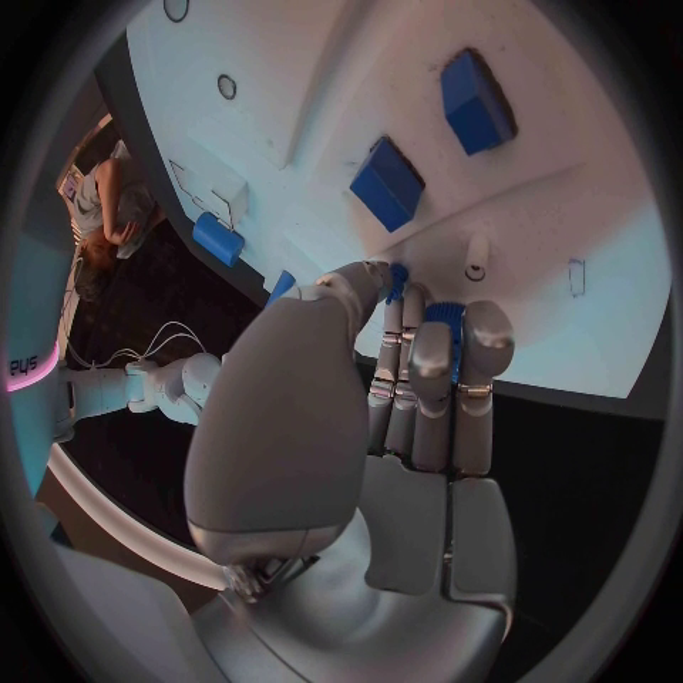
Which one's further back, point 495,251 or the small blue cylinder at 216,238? the small blue cylinder at 216,238
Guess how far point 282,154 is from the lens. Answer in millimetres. ~78 mm
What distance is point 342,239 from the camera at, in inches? ~4.9 in
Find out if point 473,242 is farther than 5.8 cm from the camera yes
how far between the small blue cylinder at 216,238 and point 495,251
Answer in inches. ~9.8 in
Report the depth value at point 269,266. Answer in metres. ~0.225 m
